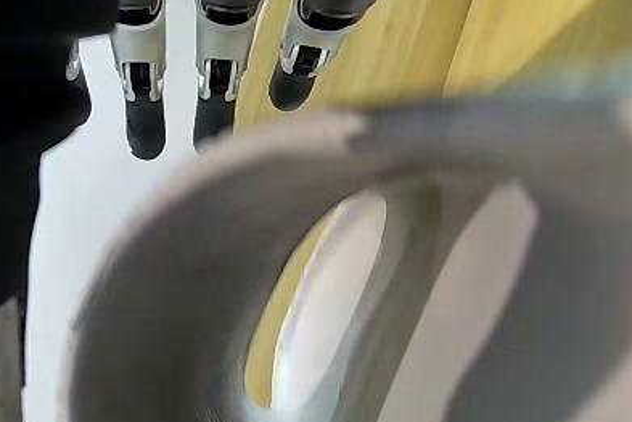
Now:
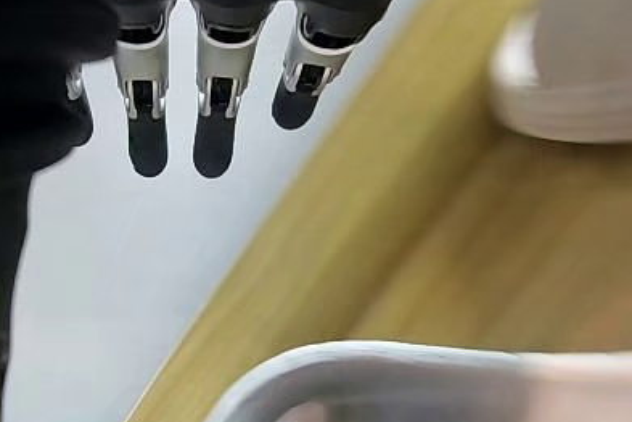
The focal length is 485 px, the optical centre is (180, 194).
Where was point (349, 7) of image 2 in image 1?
on the gripper
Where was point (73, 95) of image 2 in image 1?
on the gripper
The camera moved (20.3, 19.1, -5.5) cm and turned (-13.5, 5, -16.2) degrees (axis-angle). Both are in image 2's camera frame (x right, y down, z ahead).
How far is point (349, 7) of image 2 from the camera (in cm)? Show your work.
Same point in image 1: it moves with the camera, so can't triangulate
Estimated depth ≈ 7.8 cm
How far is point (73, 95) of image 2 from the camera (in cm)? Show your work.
Same point in image 1: it moves with the camera, so can't triangulate
Estimated depth ≈ 5.7 cm
